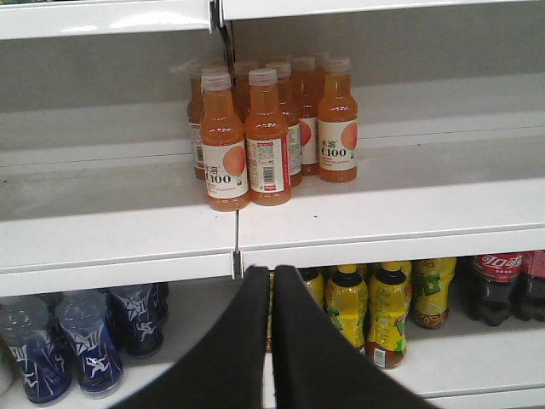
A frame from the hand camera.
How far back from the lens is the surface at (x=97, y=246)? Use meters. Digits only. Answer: 0.558
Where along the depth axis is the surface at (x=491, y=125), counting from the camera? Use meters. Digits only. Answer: 0.856
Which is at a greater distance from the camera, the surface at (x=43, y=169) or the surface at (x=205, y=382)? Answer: surface at (x=43, y=169)
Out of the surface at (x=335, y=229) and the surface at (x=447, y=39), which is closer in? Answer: surface at (x=335, y=229)
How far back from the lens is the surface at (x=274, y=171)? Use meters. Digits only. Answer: 0.617
